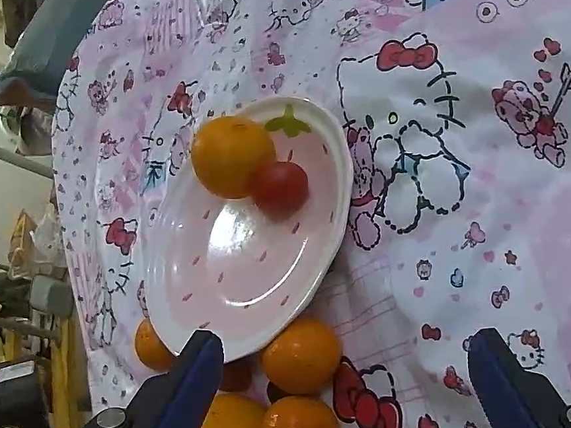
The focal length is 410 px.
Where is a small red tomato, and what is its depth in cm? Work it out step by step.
Position in the image: (279, 185)
Endpoints: (259, 208), (301, 167)
Span in the image = √((301 - 259)² + (208 - 167)²) = 59 px
Actual span ≈ 4.0 cm
Depth = focal length · actual span / span in the image = 410 · 4.0 / 59 = 27.8 cm
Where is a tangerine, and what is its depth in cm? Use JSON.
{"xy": [301, 427], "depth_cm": 18.8}
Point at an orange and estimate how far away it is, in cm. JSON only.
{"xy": [230, 146], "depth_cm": 26.6}
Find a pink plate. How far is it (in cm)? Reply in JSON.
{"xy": [230, 271], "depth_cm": 28.9}
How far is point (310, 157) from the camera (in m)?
0.275
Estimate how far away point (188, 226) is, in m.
0.327
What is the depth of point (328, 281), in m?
0.237
